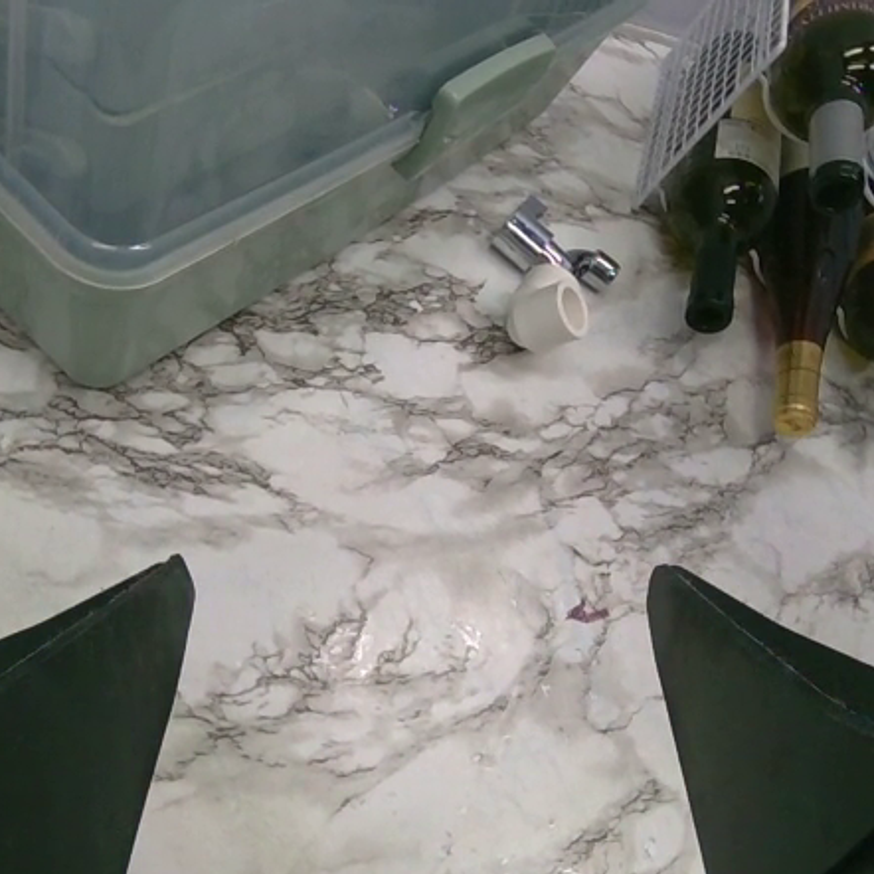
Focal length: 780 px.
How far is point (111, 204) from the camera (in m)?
0.239
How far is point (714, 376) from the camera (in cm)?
54.6
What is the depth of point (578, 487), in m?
0.451
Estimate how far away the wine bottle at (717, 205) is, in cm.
53.7
